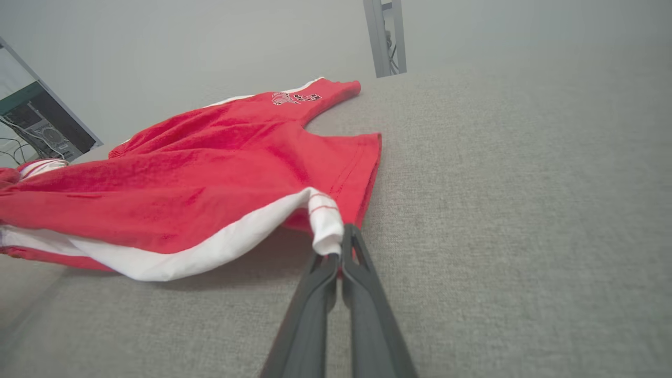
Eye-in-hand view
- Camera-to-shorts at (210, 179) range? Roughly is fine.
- Around 195 mm.
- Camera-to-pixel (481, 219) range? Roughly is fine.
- Around 137 mm.
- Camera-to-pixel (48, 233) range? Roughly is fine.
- Around 180 mm.
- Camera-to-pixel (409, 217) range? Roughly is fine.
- Around 150 mm.
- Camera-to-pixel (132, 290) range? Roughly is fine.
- Around 174 mm.
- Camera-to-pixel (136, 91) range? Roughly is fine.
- Around 718 mm.
